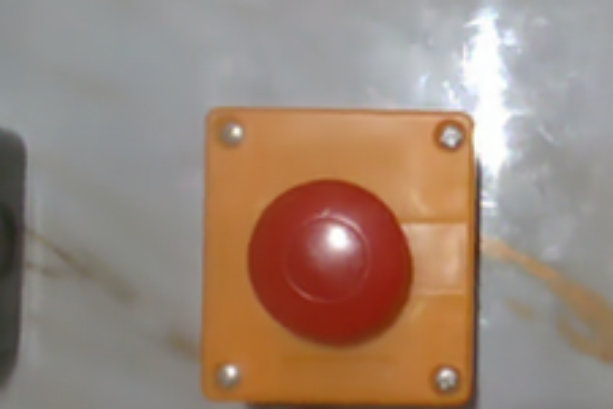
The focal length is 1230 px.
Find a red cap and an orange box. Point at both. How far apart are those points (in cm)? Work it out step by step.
Red cap: at (333, 265), depth: about 30.3 cm
Orange box: at (399, 154), depth: about 32.7 cm
Difference in the image plane: about 3.3 cm
Depth difference = 32.7 - 30.3 = 2.4 cm
Straight-line distance = sqrt(difference in the image plane^2 + depth difference^2) = sqrt(3.3^2 + 2.4^2) = 4.1 cm
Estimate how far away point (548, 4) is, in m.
0.390
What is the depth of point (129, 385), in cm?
38.9
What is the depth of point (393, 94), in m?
0.391
